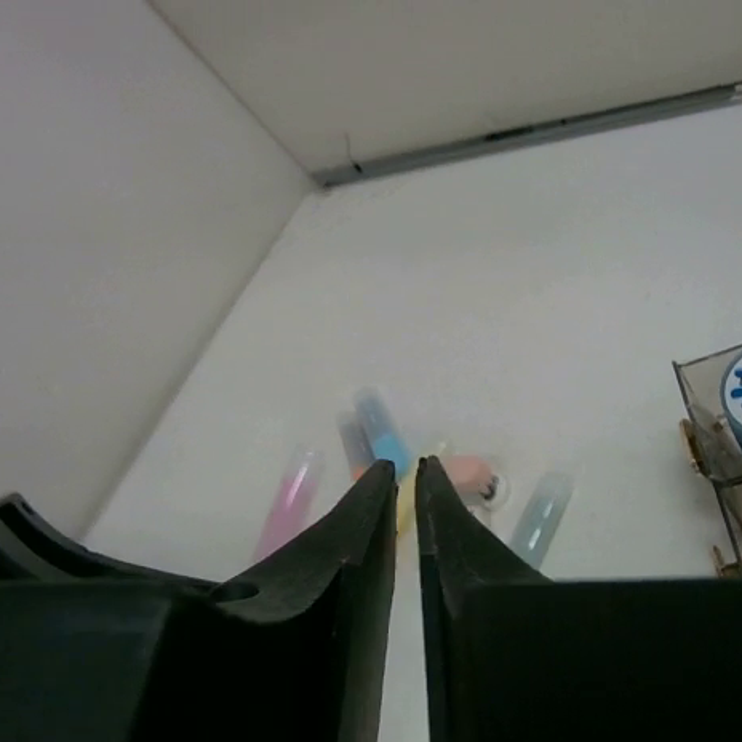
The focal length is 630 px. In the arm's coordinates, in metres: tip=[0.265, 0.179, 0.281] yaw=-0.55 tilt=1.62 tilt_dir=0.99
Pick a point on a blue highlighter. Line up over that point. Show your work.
Blue highlighter: at (374, 419)
Where the gripper would land: (700, 730)
Offset right in the picture ≈ -0.198 m
Offset up in the picture ≈ 0.275 m
Picture right, in the arm's axes = (cos(yaw), sin(yaw)) = (cos(-0.55), sin(-0.55)) = (0.853, -0.523)
Picture up, in the arm's axes = (-sin(yaw), cos(yaw)) = (0.523, 0.853)
Move = offset right × picture right + offset up × picture up = -0.198 × (0.853, -0.523) + 0.275 × (0.523, 0.853) = (-0.025, 0.338) m
New position = tip + move = (0.265, 0.179) + (-0.025, 0.338) = (0.240, 0.517) m
Length of the move = √((-0.025)² + 0.338²) = 0.339 m
Lined up before moving (within 0.02 m)? 0.339 ≥ 0.02, so no
